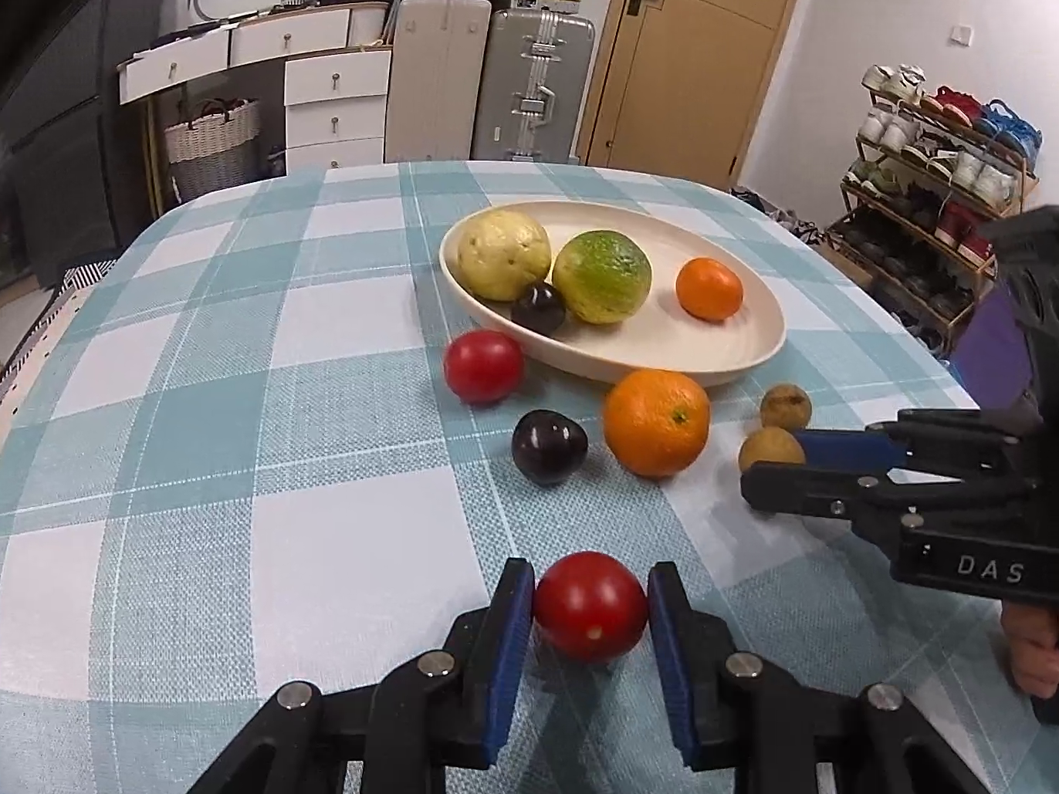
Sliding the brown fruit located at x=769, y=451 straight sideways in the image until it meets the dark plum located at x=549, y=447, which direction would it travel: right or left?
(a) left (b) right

(a) left

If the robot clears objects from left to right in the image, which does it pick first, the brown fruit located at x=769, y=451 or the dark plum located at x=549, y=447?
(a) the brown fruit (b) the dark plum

(b) the dark plum

